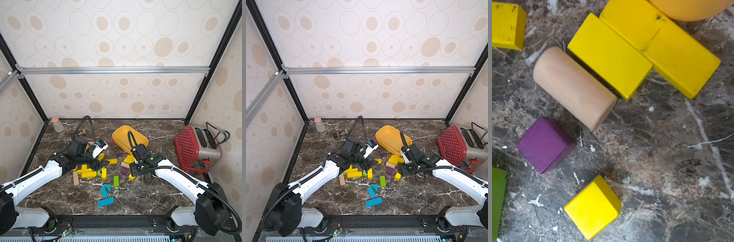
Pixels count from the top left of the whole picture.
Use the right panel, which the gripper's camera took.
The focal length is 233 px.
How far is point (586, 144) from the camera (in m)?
0.196
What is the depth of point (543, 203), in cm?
20.4
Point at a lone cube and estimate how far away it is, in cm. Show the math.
Position in the image: (592, 206)
Edges: (580, 191), (608, 225)
Size in pixels = sqrt((608 - 580)**2 + (225 - 191)**2) = 44 px
Actual size ~ 3.0 cm
Depth = focal length * actual size / size in pixels = 233 * 3.0 / 44 = 15.9 cm
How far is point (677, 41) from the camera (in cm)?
16.8
